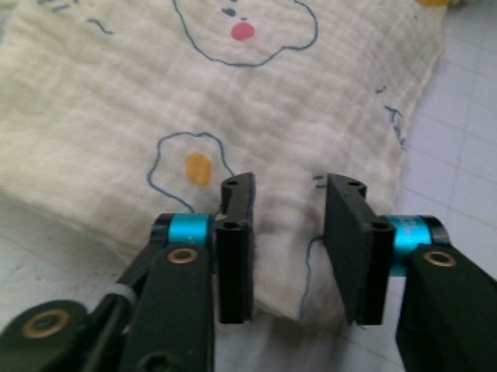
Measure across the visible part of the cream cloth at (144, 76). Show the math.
True size ≈ 13.7 cm
Edges: (6, 25), (400, 173)
Size in the image = √((400 - 6)² + (173 - 25)²) = 421 px
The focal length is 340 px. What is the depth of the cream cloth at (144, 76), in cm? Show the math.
Depth = focal length × true size / size in the image = 340 × 13.7 / 421 = 11.1 cm
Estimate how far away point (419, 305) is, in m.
0.06
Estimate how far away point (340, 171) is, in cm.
10.9
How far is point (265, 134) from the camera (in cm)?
11.0
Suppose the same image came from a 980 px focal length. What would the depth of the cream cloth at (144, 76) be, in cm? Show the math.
Depth = focal length × true size / size in the image = 980 × 13.7 / 421 = 31.9 cm
